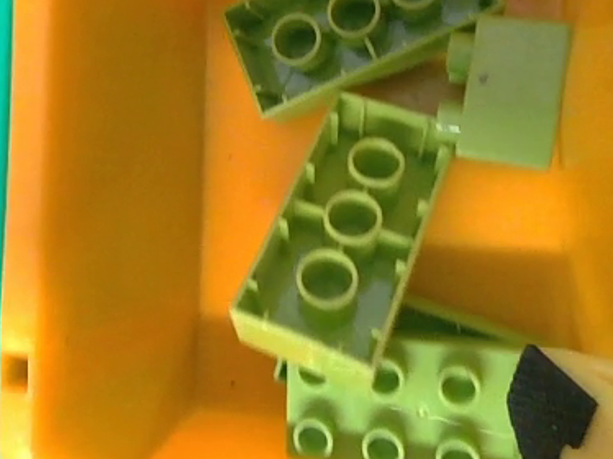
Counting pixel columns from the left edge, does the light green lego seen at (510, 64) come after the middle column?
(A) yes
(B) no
(A)

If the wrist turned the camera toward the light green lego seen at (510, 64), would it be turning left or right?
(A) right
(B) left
(A)

